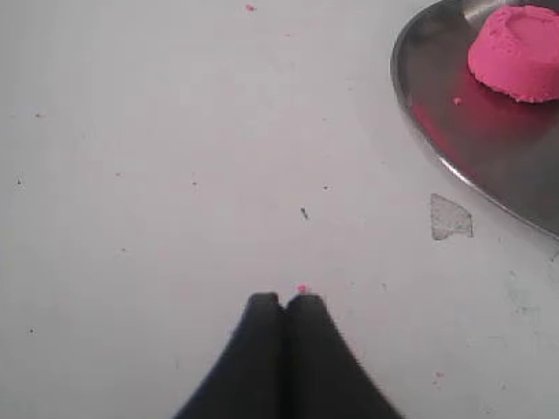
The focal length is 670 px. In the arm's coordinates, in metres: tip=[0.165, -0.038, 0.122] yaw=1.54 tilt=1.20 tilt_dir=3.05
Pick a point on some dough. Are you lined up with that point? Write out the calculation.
Dough: pixel (529, 52)
Going straight down, the gripper lands: below the image
Offset right in the image ≈ 0.163 m
Offset up in the image ≈ 0.271 m
Image right, in the arm's axes = (cos(yaw), sin(yaw)) = (cos(1.54), sin(1.54)) = (0.031, 1.000)
Image up, in the arm's axes = (-sin(yaw), cos(yaw)) = (-1.000, 0.031)
Move = offset right * image right + offset up * image up = 0.163 * (0.031, 1.000) + 0.271 * (-1.000, 0.031) = (-0.266, 0.171) m
Target = tip + move = (0.165, -0.038) + (-0.266, 0.171) = (-0.101, 0.133) m
Distance to move = sqrt((-0.266)^2 + 0.171^2) = 0.316 m
Lined up (within 0.02 m)? 0.316 >= 0.02, so no
